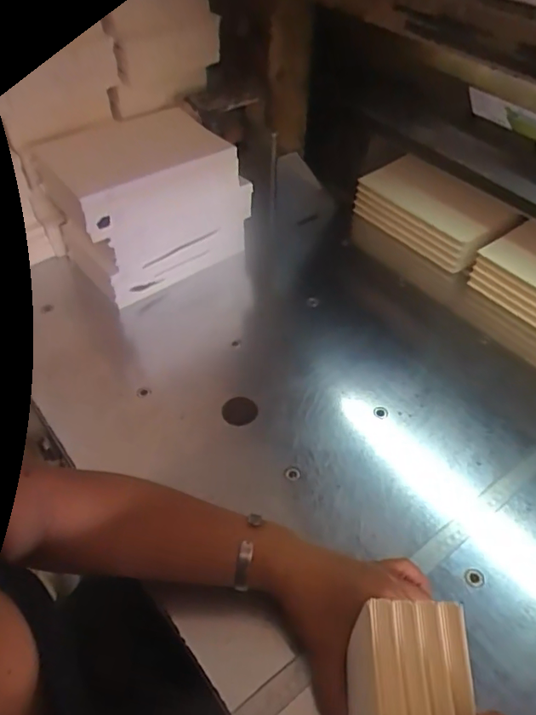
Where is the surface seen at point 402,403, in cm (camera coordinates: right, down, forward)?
(15.6, 5.3, 64.0)

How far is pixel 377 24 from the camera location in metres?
0.576

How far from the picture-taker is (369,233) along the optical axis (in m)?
0.887

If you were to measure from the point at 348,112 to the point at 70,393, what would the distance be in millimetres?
585

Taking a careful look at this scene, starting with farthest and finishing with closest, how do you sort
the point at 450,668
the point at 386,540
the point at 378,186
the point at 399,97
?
1. the point at 378,186
2. the point at 399,97
3. the point at 386,540
4. the point at 450,668

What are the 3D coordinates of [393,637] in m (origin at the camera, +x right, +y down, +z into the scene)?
(0.077, 0.171, 0.335)

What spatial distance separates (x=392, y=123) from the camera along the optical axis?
0.804 m

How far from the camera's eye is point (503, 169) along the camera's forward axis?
0.689 m

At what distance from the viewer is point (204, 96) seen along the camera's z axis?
0.716m

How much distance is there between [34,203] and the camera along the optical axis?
72.9 cm

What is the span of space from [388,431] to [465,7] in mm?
707

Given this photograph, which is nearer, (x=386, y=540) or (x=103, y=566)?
(x=103, y=566)

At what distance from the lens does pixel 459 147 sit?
0.733 meters

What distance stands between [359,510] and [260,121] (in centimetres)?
52.8

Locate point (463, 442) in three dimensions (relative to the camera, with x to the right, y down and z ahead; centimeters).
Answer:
(21.5, 9.3, 60.5)

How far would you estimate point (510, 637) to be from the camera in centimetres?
47.8

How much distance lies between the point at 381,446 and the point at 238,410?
48.8 cm

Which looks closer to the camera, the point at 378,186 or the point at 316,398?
the point at 316,398

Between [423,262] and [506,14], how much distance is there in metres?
0.431

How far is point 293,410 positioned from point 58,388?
27.7cm

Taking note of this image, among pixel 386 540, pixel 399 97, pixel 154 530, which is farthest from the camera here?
pixel 399 97

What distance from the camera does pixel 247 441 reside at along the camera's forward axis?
606mm

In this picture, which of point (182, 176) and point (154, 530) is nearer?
point (154, 530)
